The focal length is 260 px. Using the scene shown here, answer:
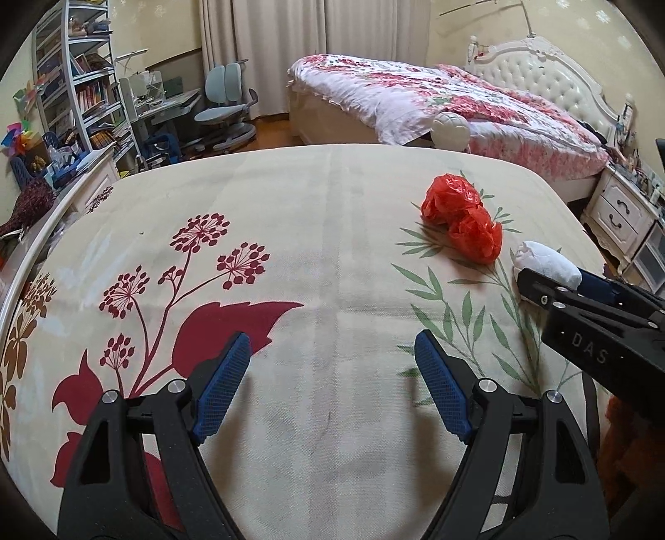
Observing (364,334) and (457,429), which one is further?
(364,334)

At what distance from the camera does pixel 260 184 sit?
0.829 feet

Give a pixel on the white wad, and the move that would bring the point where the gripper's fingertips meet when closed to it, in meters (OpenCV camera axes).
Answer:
(549, 262), offset (0.145, -0.039, -0.003)

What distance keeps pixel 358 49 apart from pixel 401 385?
3.111 meters

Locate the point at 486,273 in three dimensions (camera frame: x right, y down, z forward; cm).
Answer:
(11.2, 0.4, 16.4)

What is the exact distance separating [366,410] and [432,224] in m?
0.154

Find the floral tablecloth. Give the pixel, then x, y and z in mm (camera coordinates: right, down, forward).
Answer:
[291, 233], at (-33, -27, 197)

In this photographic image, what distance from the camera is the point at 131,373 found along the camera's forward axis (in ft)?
0.384

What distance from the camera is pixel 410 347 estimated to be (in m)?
0.132

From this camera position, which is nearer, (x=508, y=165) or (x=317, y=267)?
(x=317, y=267)

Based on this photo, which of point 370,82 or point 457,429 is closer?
point 457,429

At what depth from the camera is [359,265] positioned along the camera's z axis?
0.566 feet

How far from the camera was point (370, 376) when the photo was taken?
12.3 centimetres

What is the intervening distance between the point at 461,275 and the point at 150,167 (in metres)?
1.689

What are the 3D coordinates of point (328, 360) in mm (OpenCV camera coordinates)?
(-3, 48, 130)

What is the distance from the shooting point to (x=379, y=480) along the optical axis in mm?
86

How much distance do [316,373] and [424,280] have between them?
9.0 centimetres

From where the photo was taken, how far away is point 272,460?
0.094 meters

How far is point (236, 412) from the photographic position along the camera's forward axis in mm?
110

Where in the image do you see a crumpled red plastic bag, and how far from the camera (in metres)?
[461, 222], 0.160 metres
